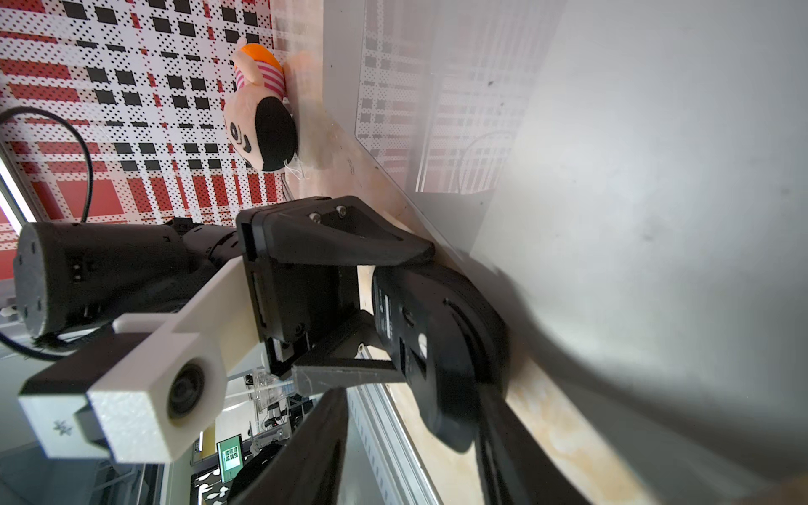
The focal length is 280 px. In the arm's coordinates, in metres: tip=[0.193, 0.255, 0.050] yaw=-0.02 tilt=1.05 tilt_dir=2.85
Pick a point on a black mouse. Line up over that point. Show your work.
Black mouse: at (436, 341)
Going straight down, the gripper lands at: (442, 393)
Offset right in the image ≈ -0.006 m
Offset up in the image ≈ 0.016 m
Image right, in the arm's axes = (cos(yaw), sin(yaw)) = (cos(-0.02), sin(-0.02)) = (1.000, -0.020)
Image up, in the arm's axes = (-sin(yaw), cos(yaw)) = (0.020, 1.000)
Move = offset right × image right + offset up × image up = -0.006 × (1.000, -0.020) + 0.016 × (0.020, 1.000) = (-0.006, 0.016) m
Goal = tip + move = (0.193, 0.255) + (-0.006, 0.016) = (0.187, 0.271) m
Distance to move = √((-0.006)² + 0.016²) = 0.017 m
Already lined up (within 0.02 m)? 0.017 < 0.02, so yes
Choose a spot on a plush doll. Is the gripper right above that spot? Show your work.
Plush doll: at (263, 127)
Going straight down, the gripper lands at: (442, 393)
Offset right in the image ≈ -0.401 m
Offset up in the image ≈ 0.135 m
Image right, in the arm's axes = (cos(yaw), sin(yaw)) = (cos(-0.02), sin(-0.02)) = (1.000, -0.020)
Image up, in the arm's axes = (-sin(yaw), cos(yaw)) = (0.020, 1.000)
Move = offset right × image right + offset up × image up = -0.401 × (1.000, -0.020) + 0.135 × (0.020, 1.000) = (-0.398, 0.143) m
Goal = tip + move = (0.193, 0.255) + (-0.398, 0.143) = (-0.205, 0.398) m
Distance to move = √((-0.398)² + 0.143²) = 0.423 m
Lined up (within 0.02 m)? 0.423 ≥ 0.02, so no
